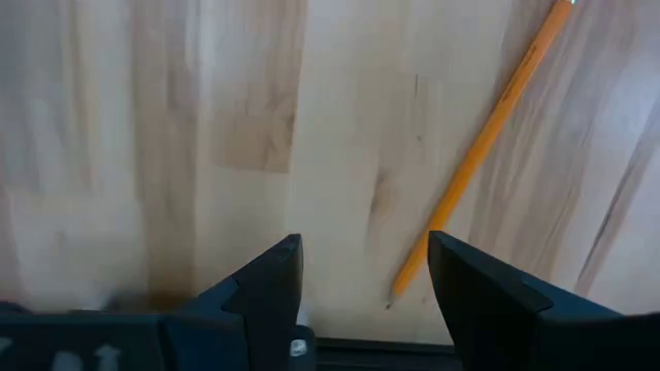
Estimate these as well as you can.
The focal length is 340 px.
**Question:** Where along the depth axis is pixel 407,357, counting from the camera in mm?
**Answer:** about 197 millimeters

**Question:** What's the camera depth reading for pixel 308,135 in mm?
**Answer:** about 163 millimeters

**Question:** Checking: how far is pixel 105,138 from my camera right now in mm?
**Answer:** about 154 millimeters

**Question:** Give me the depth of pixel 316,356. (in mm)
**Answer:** about 178 millimeters

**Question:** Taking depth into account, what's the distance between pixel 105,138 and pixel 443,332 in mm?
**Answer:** about 214 millimeters

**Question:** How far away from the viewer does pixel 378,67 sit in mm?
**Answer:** about 156 millimeters

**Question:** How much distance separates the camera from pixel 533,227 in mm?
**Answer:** about 190 millimeters

